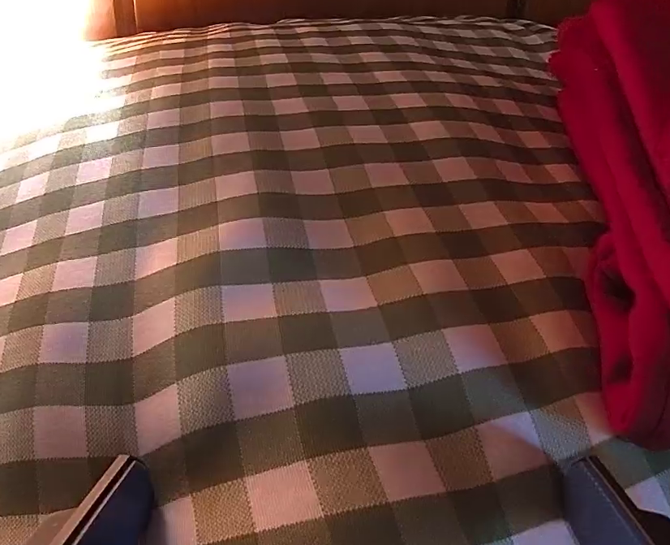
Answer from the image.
Q1. What's the distance from my viewpoint to the spot at (414, 20)? [inches]
A1. By my estimate, the spot at (414, 20) is 14.2 inches from the camera.

Q2. What's the camera depth reading for the spot at (57, 62)? [inches]
A2. Along the camera's viewing axis, the spot at (57, 62) is 11.2 inches out.

Q3. Okay, the spot at (244, 81) versus the spot at (401, 285): which one's closer to the camera?
A3. Depth-wise, of the spot at (244, 81) and the spot at (401, 285), the nearer is the spot at (401, 285).

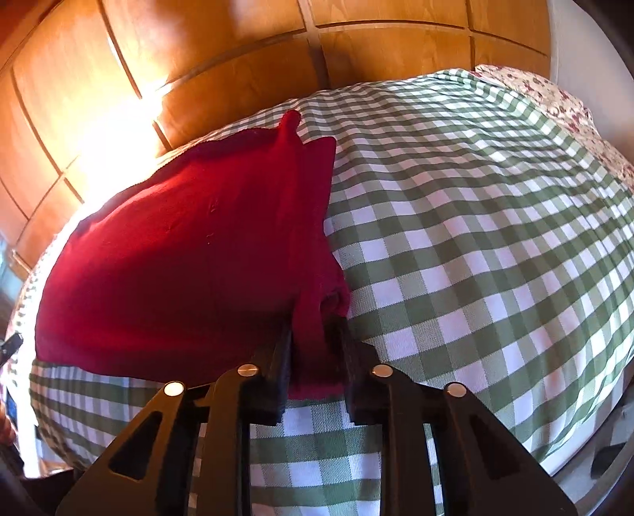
Q4. What's the distance from my viewpoint to the spot at (363, 222)? [inches]
A4. By my estimate, the spot at (363, 222) is 6.4 inches from the camera.

Q5. What's the camera depth reading for the spot at (203, 301)? [inches]
A5. Along the camera's viewing axis, the spot at (203, 301) is 4.7 inches out.

Q6. Okay, the spot at (242, 181) versus the spot at (237, 116): which one's closer to the camera?
A6. Depth-wise, of the spot at (242, 181) and the spot at (237, 116), the nearer is the spot at (242, 181).

